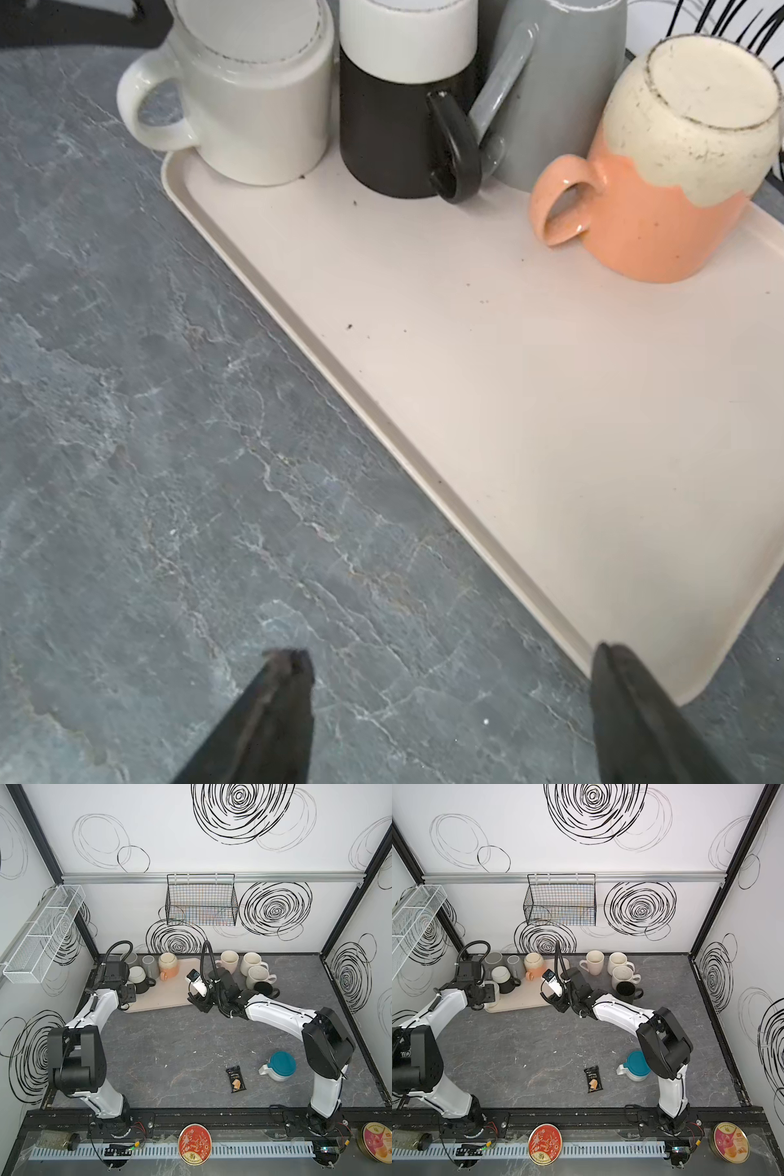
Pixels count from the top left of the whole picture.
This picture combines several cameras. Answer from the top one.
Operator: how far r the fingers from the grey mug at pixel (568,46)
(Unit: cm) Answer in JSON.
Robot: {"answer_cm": 28.1}
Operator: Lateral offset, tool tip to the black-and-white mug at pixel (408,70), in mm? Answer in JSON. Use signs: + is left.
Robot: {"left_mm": 19}
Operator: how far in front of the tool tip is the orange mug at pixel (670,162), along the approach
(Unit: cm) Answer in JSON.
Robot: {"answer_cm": 21.0}
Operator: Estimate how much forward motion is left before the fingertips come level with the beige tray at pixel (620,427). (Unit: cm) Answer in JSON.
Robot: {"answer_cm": 17.5}
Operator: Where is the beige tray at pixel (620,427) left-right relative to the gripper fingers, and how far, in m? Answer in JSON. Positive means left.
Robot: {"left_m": -0.089}
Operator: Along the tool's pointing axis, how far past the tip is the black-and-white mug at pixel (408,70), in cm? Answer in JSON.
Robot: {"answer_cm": 24.9}
